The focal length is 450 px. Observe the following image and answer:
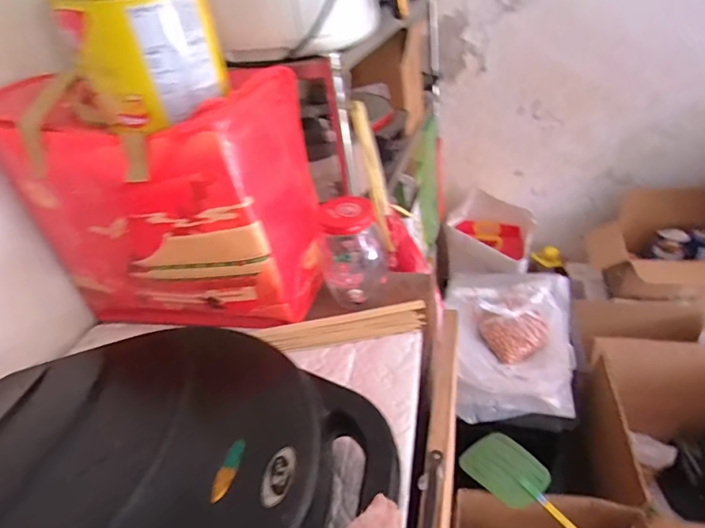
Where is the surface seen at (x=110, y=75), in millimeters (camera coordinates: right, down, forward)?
(-247, -193, 484)

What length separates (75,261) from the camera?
688 mm

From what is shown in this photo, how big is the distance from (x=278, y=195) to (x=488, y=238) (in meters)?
1.10

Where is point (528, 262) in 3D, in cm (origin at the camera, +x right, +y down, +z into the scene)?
(55.7, -0.6, 140.4)

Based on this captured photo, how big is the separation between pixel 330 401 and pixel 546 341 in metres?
0.79

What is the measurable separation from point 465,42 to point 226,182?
4.072ft

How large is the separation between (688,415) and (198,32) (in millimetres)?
1346

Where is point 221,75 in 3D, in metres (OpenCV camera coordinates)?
(-0.152, -0.221, 0.545)

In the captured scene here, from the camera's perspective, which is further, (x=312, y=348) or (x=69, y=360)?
(x=312, y=348)

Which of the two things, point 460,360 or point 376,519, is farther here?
point 460,360

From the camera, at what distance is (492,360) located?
106.2cm

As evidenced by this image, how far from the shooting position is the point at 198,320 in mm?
715

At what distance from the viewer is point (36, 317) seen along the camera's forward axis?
2.380 ft

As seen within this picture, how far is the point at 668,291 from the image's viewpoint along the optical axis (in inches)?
52.09

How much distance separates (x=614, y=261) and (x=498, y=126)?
2.062ft

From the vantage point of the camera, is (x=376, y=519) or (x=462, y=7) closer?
(x=376, y=519)

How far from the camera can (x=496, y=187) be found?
175.2 centimetres

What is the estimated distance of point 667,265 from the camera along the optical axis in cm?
124.8

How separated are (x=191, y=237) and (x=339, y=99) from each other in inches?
11.37

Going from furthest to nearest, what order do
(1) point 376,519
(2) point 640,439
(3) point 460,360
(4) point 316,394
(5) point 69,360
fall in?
(2) point 640,439 → (3) point 460,360 → (5) point 69,360 → (4) point 316,394 → (1) point 376,519

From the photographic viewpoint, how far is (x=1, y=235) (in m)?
0.68

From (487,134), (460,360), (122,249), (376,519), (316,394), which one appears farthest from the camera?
(487,134)

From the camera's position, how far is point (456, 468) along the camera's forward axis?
865 mm
